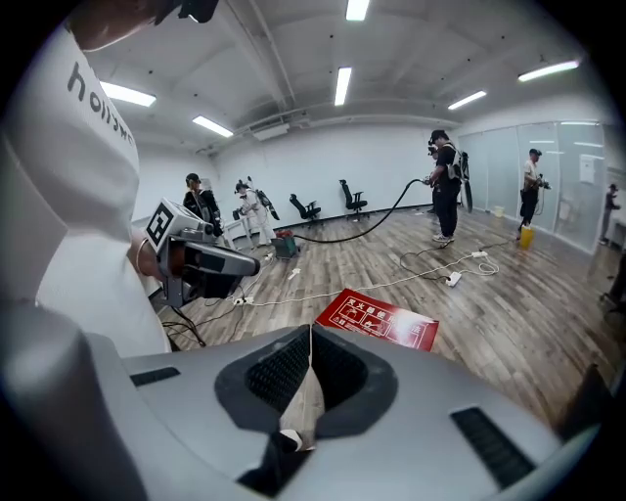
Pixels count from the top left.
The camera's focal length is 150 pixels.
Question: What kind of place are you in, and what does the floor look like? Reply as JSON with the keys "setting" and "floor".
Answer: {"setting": "large indoor room", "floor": "grey-brown wood-look planks"}

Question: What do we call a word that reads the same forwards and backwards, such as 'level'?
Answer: A word that reads the same in both directions is called a palindrome.

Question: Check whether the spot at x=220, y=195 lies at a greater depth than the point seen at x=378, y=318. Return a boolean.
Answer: true

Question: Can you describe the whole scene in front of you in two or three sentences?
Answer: I see a large, bright room where several people in caps are standing, some wearing backpack-like gear and holding equipment. A red sign with white markings lies in front of my gripper, and white and dark cables run across the floor. Two dark office chairs stand near the far wall, and there are glass panels on the right.

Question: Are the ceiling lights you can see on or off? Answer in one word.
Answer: On

